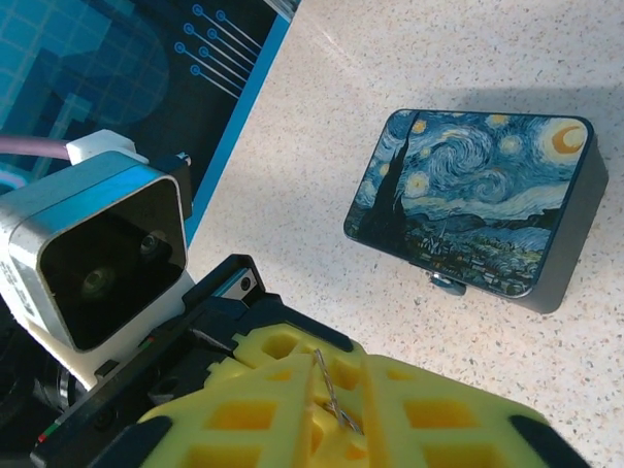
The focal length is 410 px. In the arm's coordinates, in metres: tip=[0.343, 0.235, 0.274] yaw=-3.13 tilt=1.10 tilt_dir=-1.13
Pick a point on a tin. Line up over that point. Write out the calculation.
Tin: at (468, 195)
Spot straight below the gripper: (581, 411)
Offset right in the picture ≈ -0.023 m
Offset up in the picture ≈ 0.144 m
Picture right, in the arm's axes = (cos(yaw), sin(yaw)) = (cos(-3.13), sin(-3.13)) = (-1.000, -0.012)
Picture up, in the arm's axes = (-sin(yaw), cos(yaw)) = (0.012, -1.000)
Move = offset right · picture right + offset up · picture up = -0.023 · (-1.000, -0.012) + 0.144 · (0.012, -1.000) = (0.025, -0.144) m
Target = tip + move = (0.343, 0.235) + (0.025, -0.144) = (0.368, 0.091) m
Length of the move = √(0.025² + (-0.144)²) = 0.146 m
Lined up to begin with (within 0.02 m)? 0.146 ≥ 0.02, so no
